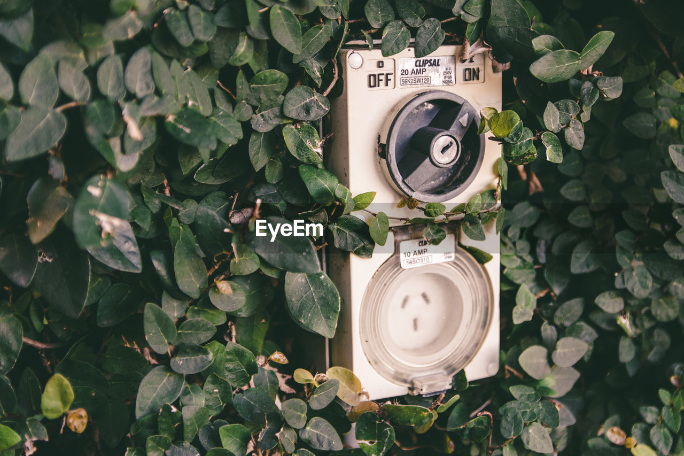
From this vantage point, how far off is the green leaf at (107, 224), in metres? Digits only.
0.301

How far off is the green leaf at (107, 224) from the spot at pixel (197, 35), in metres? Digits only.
0.100

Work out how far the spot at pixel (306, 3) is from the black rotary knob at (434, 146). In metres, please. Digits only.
0.102

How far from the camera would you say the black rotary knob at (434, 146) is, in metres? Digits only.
0.357

